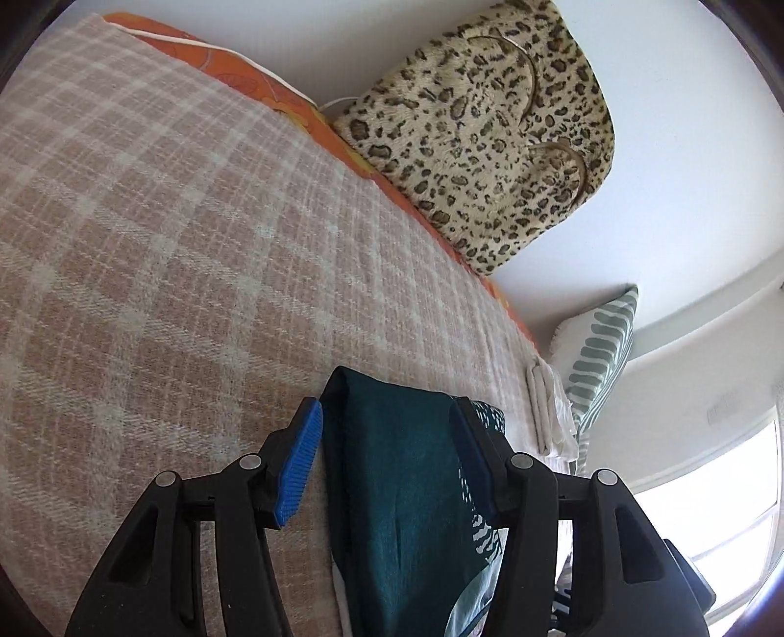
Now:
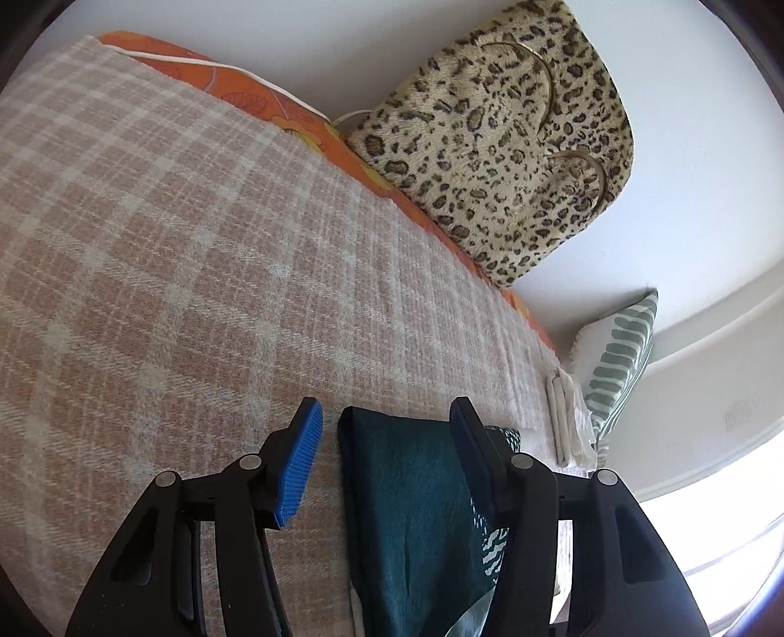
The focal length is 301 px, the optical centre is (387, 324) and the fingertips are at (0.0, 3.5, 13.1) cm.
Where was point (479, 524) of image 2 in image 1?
[468, 499]
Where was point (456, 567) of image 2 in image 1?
[447, 542]
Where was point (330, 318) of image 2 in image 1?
[311, 280]
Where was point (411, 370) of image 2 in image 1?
[391, 339]
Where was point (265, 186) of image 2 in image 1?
[254, 156]
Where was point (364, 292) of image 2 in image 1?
[345, 260]
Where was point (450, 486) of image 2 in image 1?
[439, 456]
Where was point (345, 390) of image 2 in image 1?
[325, 350]
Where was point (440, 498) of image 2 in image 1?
[429, 469]
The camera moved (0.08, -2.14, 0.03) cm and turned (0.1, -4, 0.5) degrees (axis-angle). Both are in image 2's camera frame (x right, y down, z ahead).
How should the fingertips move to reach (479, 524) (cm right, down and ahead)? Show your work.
In image 1: (468, 499)
Lens distortion: too large to triangulate
Depth ~ 16.9 cm
Right of the camera ~ 6.5 cm
Down from the camera ~ 14.0 cm
Offset = (right, down, depth) - fingertips = (6.5, 14.0, 16.9) - (0.0, 3.5, 13.1) = (6.5, 10.5, 3.8) cm
Between the fingers? no
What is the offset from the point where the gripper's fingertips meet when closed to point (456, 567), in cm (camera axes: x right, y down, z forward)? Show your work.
In image 1: (447, 542)
Lens distortion: too large to triangulate
Depth ~ 14.0 cm
Right of the camera ~ 4.4 cm
Down from the camera ~ 15.4 cm
Offset = (right, down, depth) - fingertips = (4.4, 15.4, 14.0) - (0.0, 3.5, 13.1) = (4.4, 11.9, 0.9) cm
Between the fingers? no
